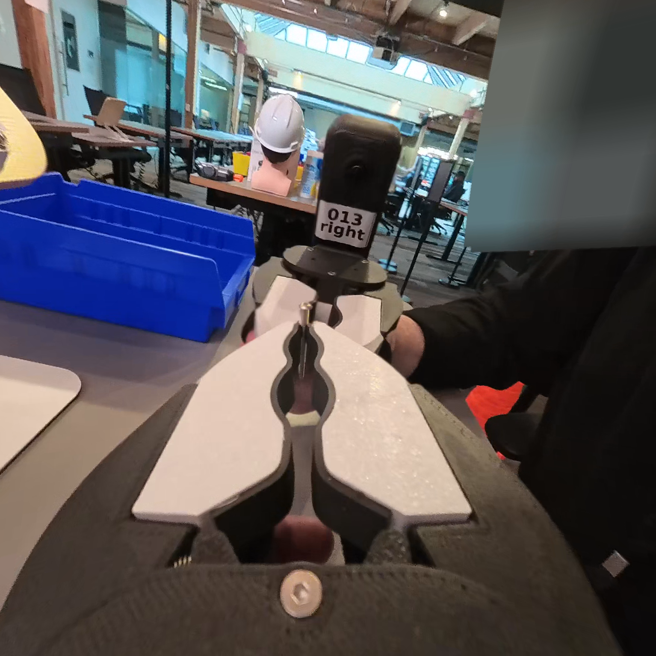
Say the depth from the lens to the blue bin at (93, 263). 328 mm.
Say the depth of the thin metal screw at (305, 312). 134 mm.
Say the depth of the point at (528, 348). 387 mm.
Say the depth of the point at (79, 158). 2618 mm.
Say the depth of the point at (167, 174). 3703 mm.
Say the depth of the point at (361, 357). 105 mm.
